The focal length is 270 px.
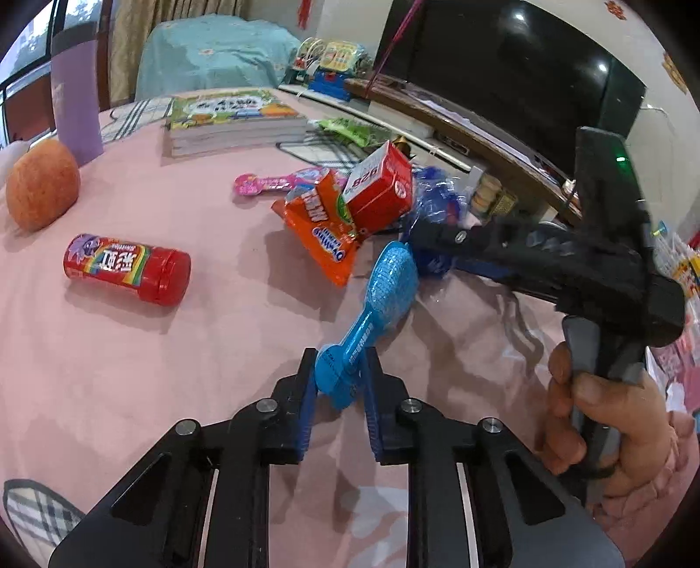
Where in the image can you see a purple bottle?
(74, 100)

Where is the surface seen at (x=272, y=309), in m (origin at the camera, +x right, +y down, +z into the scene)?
(-0.035, 0.012, 0.145)

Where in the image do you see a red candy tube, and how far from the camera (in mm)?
(127, 268), 110 mm

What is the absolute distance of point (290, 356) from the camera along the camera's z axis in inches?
5.11

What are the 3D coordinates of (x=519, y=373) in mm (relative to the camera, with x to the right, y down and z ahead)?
(127, 60, 150)

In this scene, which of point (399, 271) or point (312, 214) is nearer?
point (399, 271)

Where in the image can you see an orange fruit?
(41, 190)

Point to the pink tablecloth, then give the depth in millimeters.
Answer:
[131, 371], 101 millimeters

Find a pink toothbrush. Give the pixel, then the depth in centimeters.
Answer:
(275, 181), 20.8 centimeters

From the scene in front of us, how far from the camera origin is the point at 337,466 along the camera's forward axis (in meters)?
0.101

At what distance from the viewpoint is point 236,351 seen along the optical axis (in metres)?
0.125

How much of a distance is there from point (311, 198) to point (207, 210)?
3.53 inches

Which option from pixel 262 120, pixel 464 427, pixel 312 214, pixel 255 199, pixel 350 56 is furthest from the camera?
pixel 350 56

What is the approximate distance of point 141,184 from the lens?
0.188 meters

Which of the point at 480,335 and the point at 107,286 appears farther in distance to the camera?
the point at 480,335

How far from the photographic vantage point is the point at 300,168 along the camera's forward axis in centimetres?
24.4

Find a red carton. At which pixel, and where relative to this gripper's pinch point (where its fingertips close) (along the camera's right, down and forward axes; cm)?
(380, 192), offset (2.8, -9.4, 3.0)

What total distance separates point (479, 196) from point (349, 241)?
106.7cm

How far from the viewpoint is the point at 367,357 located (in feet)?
0.347

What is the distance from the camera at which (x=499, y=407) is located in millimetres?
132

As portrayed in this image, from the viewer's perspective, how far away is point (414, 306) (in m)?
0.168

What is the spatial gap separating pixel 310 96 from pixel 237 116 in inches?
47.77

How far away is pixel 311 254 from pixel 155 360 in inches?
3.98
